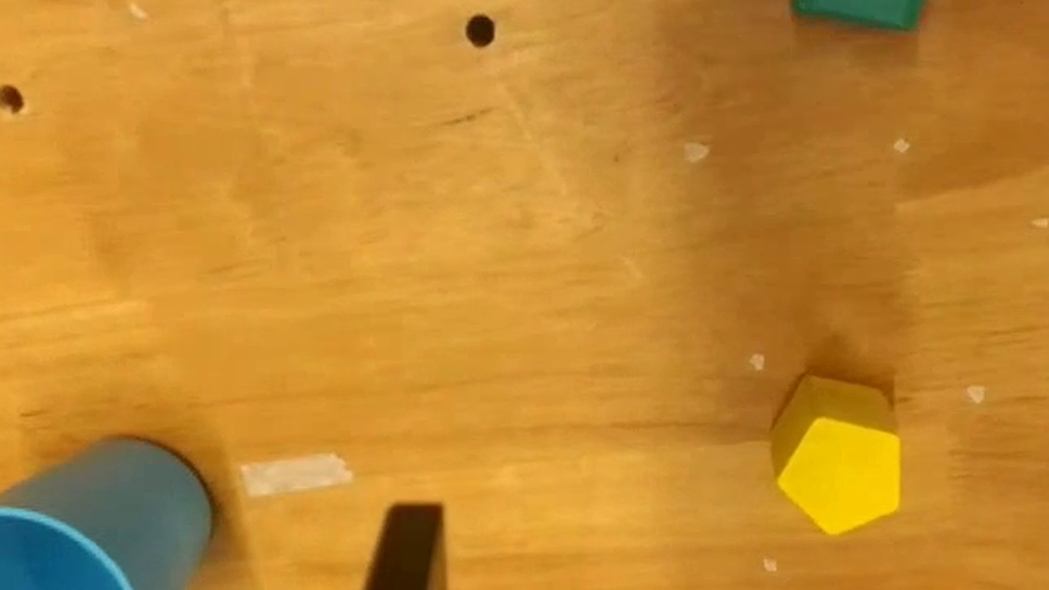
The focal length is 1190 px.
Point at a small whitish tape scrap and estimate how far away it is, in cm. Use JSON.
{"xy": [296, 474], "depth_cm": 43.1}
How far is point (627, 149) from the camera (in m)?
0.375
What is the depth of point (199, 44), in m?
0.380
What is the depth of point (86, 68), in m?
0.387
